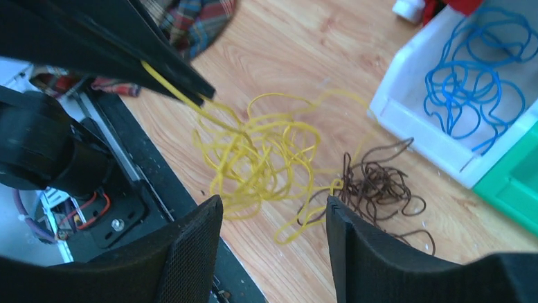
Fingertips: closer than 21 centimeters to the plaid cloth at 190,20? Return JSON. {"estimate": false}
